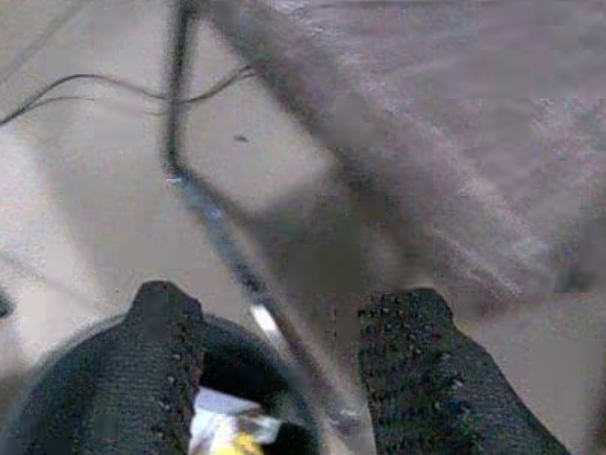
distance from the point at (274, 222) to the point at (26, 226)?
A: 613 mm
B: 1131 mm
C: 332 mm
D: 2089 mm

C

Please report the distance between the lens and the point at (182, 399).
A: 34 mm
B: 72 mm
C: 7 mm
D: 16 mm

B

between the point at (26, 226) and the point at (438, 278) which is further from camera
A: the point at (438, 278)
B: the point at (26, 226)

B

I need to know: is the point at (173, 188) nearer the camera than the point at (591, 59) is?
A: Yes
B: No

B

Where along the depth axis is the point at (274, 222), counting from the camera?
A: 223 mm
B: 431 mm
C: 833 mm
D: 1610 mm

C

